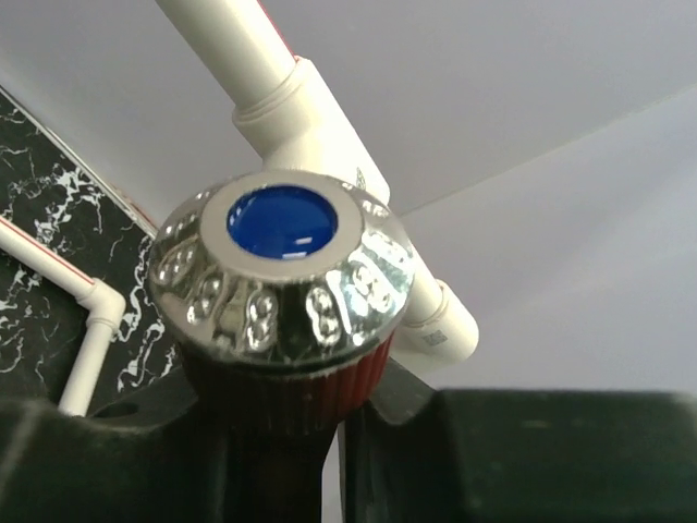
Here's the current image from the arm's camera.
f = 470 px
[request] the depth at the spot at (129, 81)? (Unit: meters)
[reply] I'd say 0.545 m.
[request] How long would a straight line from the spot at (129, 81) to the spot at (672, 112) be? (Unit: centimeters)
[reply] About 62.3 cm, straight-line.
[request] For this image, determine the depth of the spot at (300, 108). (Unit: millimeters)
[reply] Depth: 144 mm.
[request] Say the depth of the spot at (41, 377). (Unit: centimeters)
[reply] About 42.6 cm from the camera.
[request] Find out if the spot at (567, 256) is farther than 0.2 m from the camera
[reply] Yep.
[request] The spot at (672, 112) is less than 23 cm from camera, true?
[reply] Nope.
